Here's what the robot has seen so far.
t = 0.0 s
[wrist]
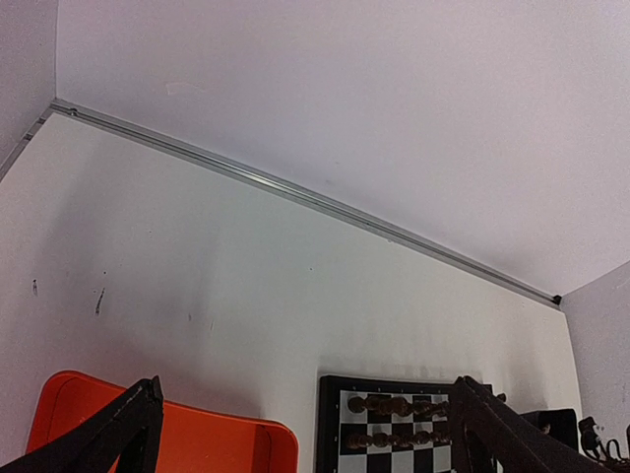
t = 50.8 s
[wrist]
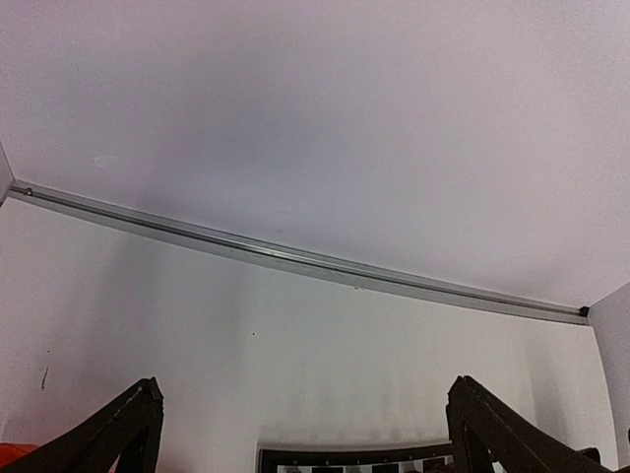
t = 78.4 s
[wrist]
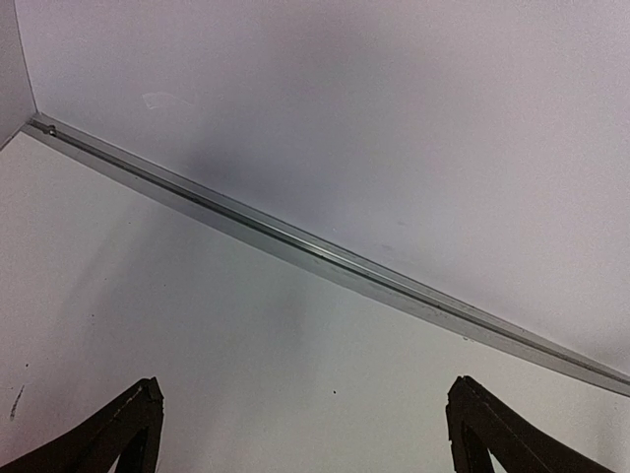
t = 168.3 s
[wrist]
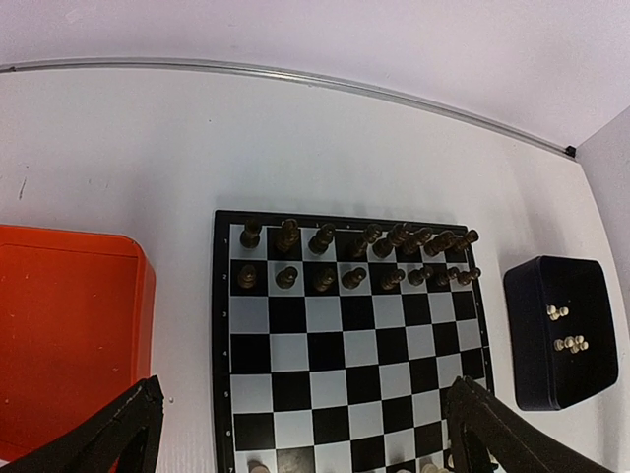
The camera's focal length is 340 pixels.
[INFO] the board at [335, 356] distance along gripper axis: 5.4 in
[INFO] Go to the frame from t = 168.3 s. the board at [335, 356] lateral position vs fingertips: right 1.0 in
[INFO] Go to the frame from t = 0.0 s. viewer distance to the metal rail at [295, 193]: 17.2 in
